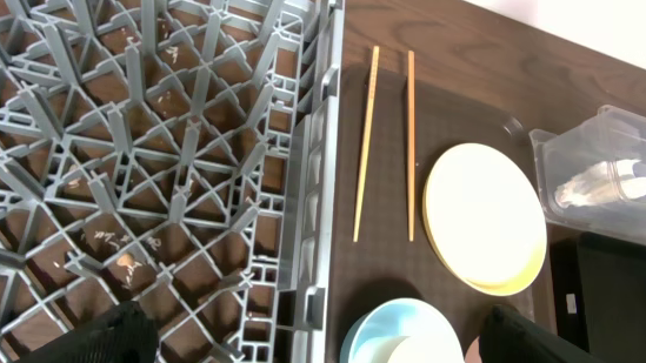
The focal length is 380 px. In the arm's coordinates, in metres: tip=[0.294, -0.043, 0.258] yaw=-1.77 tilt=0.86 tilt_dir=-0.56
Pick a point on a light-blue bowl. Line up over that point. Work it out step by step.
Light-blue bowl: at (404, 317)
Where the gripper would land: (198, 320)
Error right in the image ≈ 0.186 m
Error up in the image ≈ 0.004 m
Image right, in the arm's axes = (cos(yaw), sin(yaw)) = (cos(-1.77), sin(-1.77)) = (-0.198, -0.980)
Image up, in the arm's axes = (-sin(yaw), cos(yaw)) = (0.980, -0.198)
Move = error right · image right + error up · image up = 0.186 · (-0.198, -0.980) + 0.004 · (0.980, -0.198) = (-0.033, -0.183) m
Goal = tip + move = (0.294, -0.043) + (-0.033, -0.183) = (0.261, -0.226) m
Length of the move = √((-0.033)² + (-0.183)²) = 0.186 m
Lined up before moving (within 0.02 m)? 0.186 ≥ 0.02, so no
